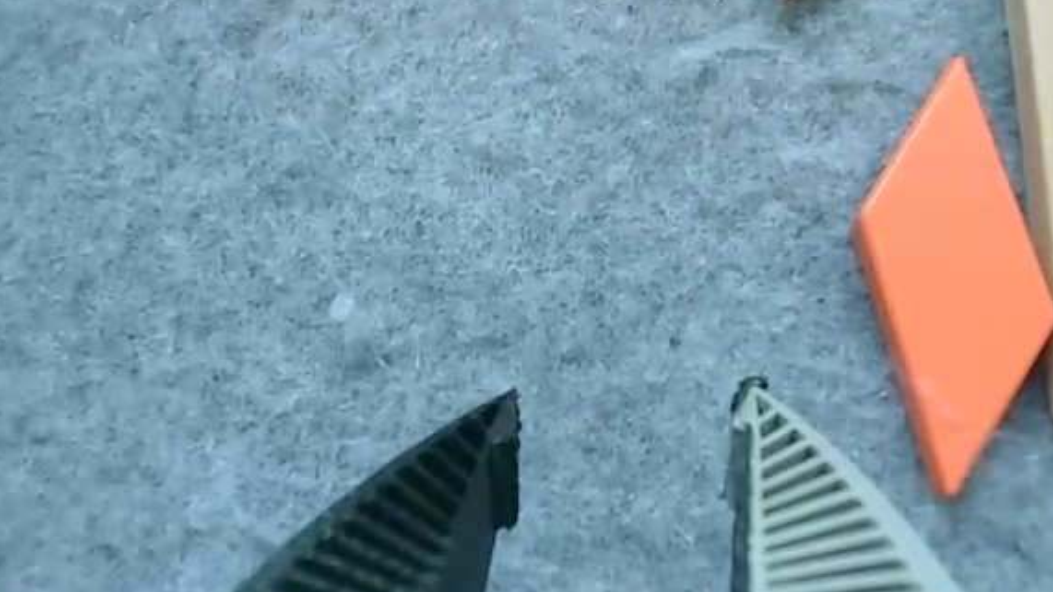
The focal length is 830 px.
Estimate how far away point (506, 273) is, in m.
0.157
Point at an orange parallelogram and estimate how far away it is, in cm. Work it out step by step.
Pixel: (954, 277)
Edges: (874, 302), (1036, 251)
Size in the image = sqrt((1036 - 874)^2 + (302 - 251)^2) = 170 px
Physical size ≈ 2.6 cm
Distance = focal length * physical size / size in the image = 830 * 2.6 / 170 = 12.7 cm
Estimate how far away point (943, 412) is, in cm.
13.0
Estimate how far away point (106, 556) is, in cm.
16.0
